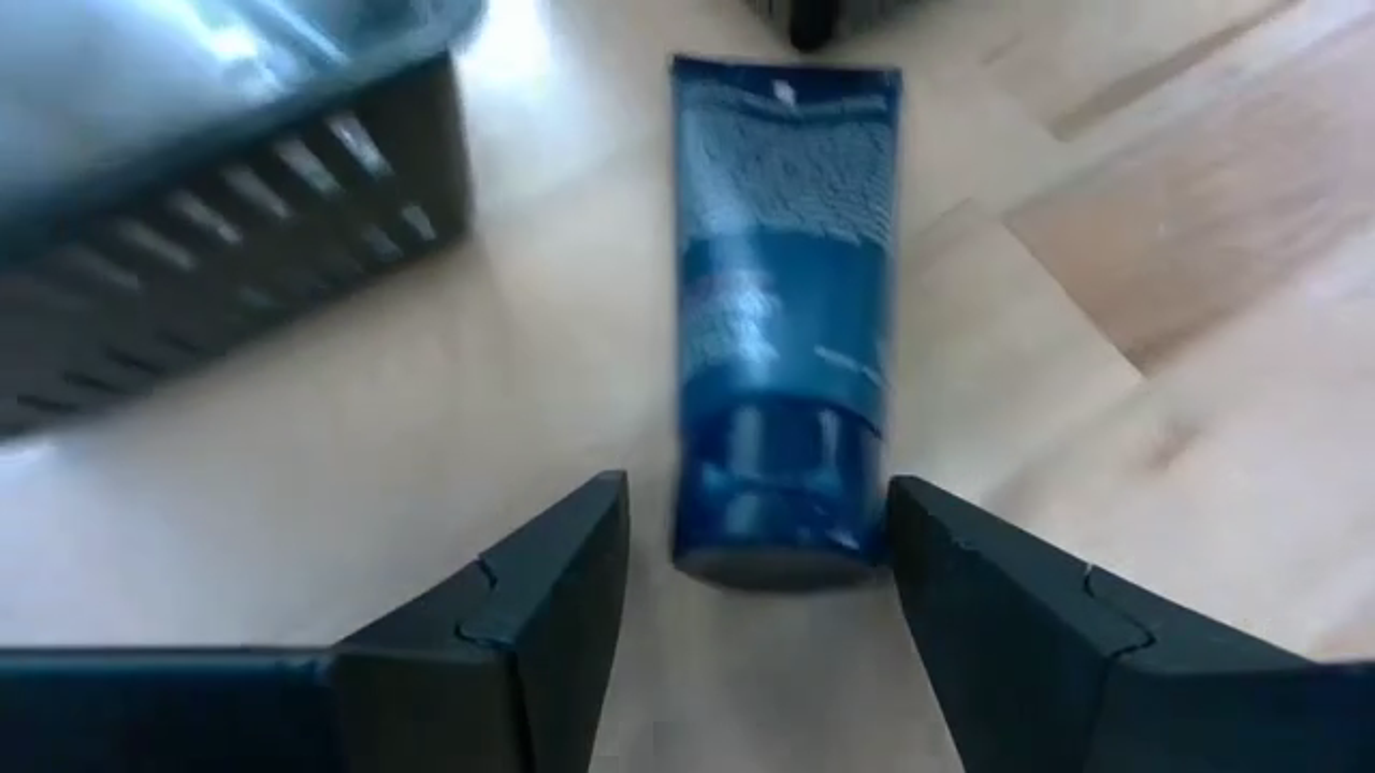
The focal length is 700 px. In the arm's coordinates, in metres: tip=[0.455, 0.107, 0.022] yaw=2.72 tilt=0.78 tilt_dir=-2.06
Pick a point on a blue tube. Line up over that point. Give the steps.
Blue tube: at (778, 321)
Where the gripper would land: (756, 514)
Gap right in the picture ≈ 0.000 m
Gap up in the picture ≈ 0.021 m
Picture right, in the arm's axes = (cos(yaw), sin(yaw)) = (cos(2.72), sin(2.72)) = (-0.912, 0.409)
Picture up, in the arm's axes = (-sin(yaw), cos(yaw)) = (-0.409, -0.912)
Move = gap right × picture right + gap up × picture up = 0.000 × (-0.912, 0.409) + 0.021 × (-0.409, -0.912) = (-0.009, -0.019) m
New position = tip + move = (0.455, 0.107) + (-0.009, -0.019) = (0.446, 0.088) m
Length of the move = √((-0.009)² + (-0.019)²) = 0.021 m
Lined up to begin with (within 0.02 m)? 0.021 ≥ 0.02, so no
